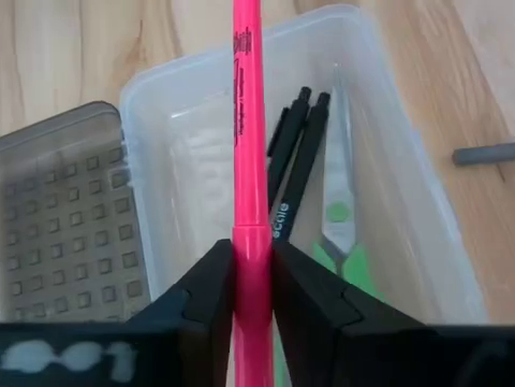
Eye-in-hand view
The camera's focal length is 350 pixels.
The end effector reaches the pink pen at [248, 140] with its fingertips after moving 0.1 in left, 1.4 in up and 0.1 in forward.
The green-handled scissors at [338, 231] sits 3.1 in from the gripper's fingertips.
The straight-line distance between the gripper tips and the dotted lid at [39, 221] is 7.1 in.
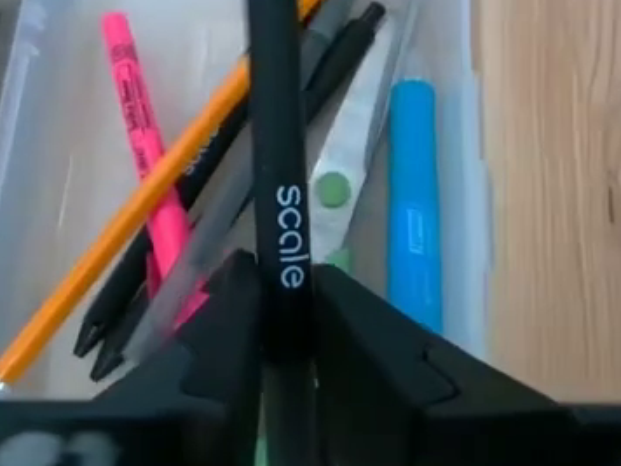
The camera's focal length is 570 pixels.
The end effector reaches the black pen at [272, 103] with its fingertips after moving 0.2 in left, 1.5 in up and 0.1 in back.
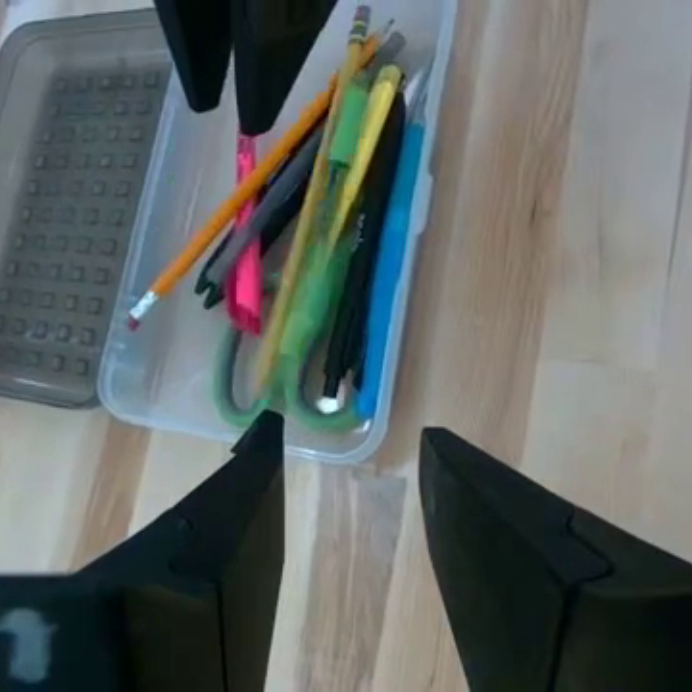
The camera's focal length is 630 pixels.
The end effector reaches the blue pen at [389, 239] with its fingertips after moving 1.0 in right, 0.4 in up and 6.8 in forward.
